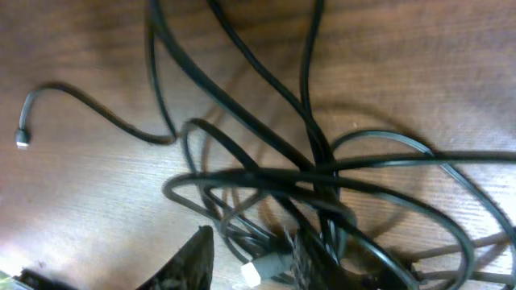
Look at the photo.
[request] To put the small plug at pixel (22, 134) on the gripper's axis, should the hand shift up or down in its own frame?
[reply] down
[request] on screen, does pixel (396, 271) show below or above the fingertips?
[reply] below
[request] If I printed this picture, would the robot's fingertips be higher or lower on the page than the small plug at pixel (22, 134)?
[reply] lower
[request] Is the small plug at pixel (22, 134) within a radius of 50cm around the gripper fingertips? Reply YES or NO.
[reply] YES
